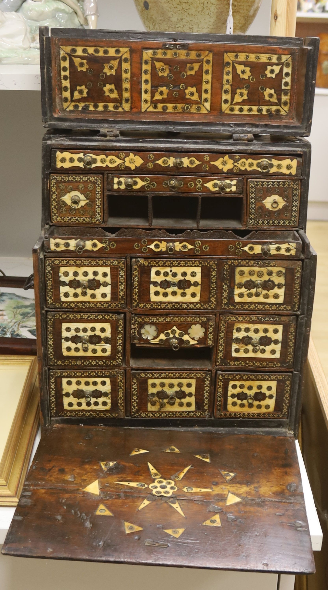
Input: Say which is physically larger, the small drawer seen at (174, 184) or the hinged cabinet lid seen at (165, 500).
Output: The hinged cabinet lid.
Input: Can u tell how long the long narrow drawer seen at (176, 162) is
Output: About 0.40 m, I think.
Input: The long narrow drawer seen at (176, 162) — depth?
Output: About 1.42 m from the camera.
